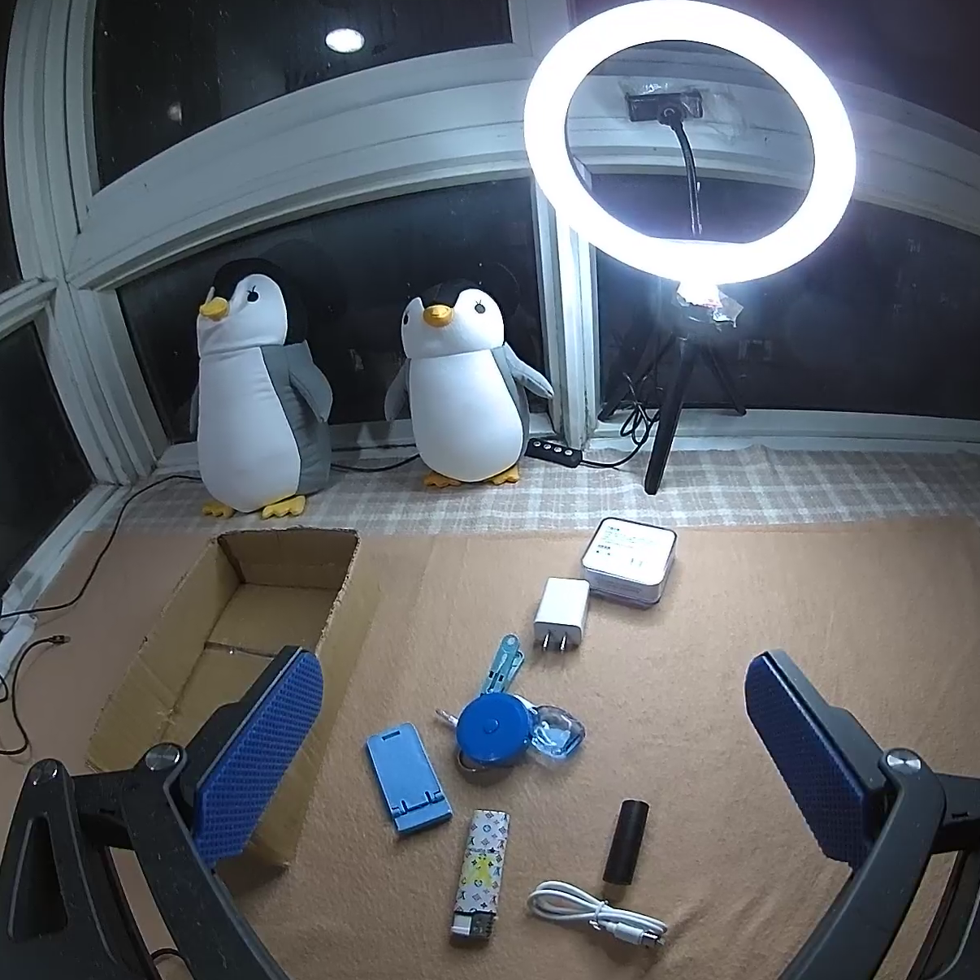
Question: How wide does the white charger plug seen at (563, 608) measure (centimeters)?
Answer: Best guess: 3.6 cm.

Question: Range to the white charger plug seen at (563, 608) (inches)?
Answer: Approximately 14.4 in.

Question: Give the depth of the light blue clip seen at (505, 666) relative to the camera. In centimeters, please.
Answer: I'd estimate 33.2 cm.

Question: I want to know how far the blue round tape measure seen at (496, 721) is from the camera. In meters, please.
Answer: Somewhere near 0.294 m.

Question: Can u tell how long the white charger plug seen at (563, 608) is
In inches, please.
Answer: 2.2 in end to end.

